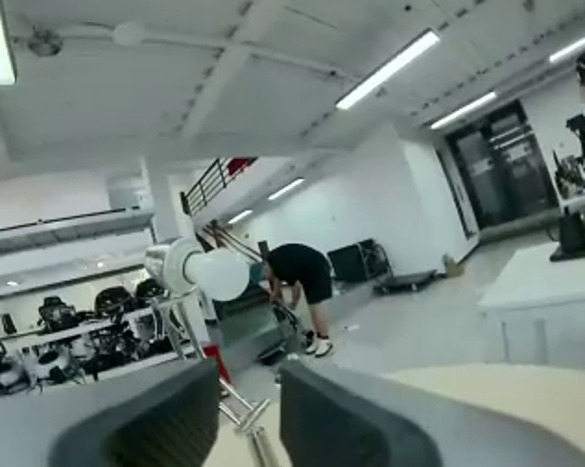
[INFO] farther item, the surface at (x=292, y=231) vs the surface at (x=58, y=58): surface at (x=292, y=231)
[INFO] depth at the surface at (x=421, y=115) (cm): 496
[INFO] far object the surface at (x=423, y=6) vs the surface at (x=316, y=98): surface at (x=316, y=98)
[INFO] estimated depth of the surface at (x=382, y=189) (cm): 494
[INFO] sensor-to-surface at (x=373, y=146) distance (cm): 492
